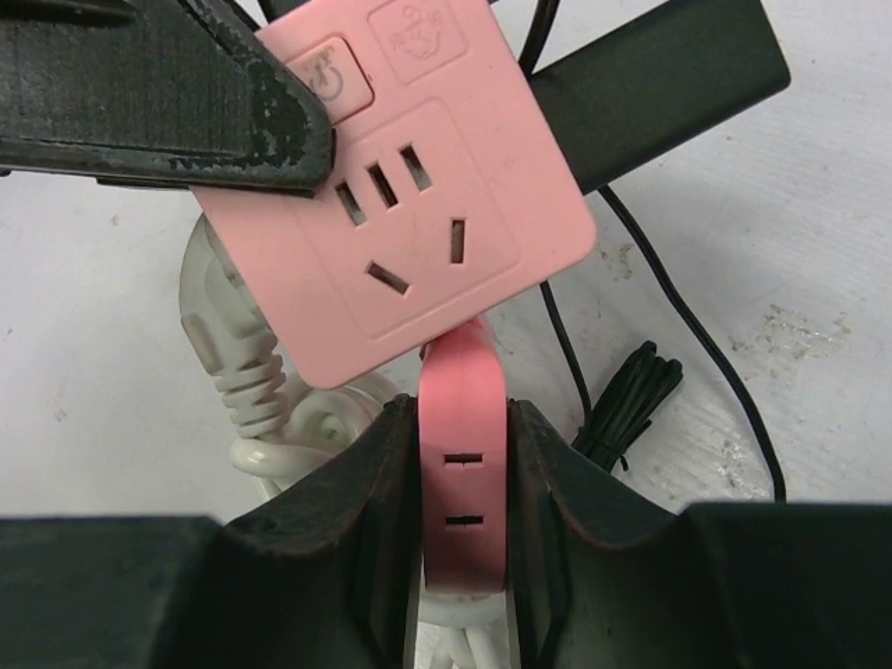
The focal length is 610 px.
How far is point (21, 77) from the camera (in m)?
0.089
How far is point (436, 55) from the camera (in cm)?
10.1
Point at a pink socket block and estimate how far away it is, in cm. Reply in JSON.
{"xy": [443, 222], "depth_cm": 10.7}
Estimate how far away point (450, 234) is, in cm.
10.8
